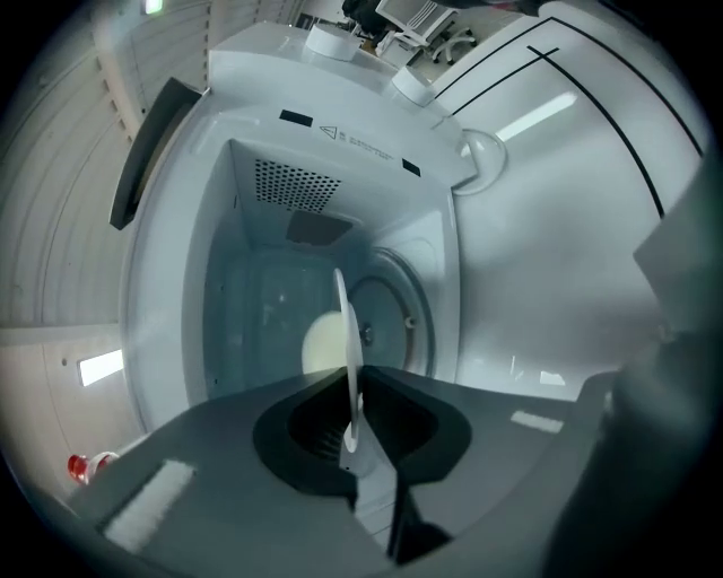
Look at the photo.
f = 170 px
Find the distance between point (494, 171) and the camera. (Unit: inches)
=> Approximately 5.1 inches
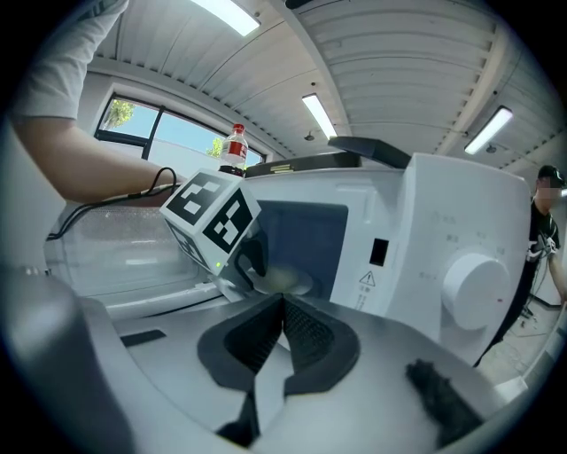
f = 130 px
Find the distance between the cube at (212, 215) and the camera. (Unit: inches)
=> Approximately 4.0 inches
